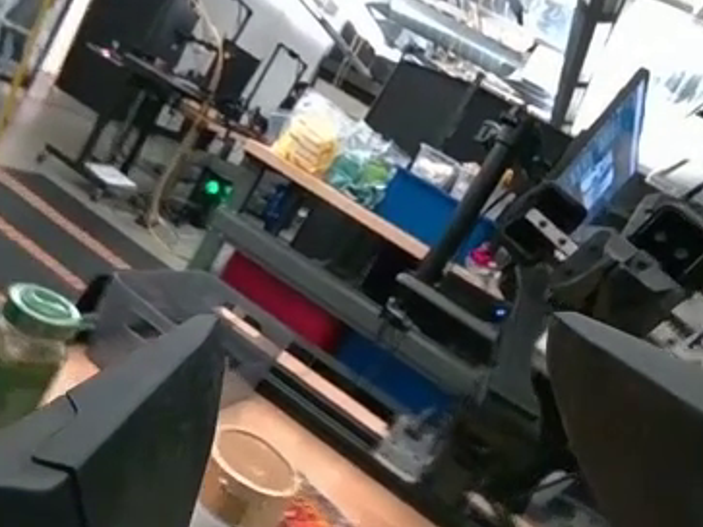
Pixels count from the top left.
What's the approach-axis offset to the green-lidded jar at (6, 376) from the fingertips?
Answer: 22.4 centimeters
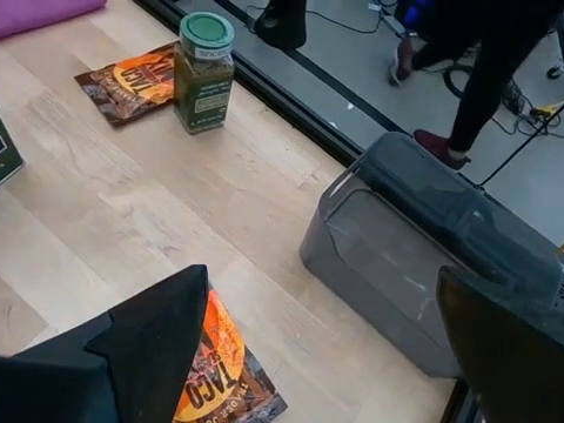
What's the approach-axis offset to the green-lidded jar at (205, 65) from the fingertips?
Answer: 25.1 centimeters
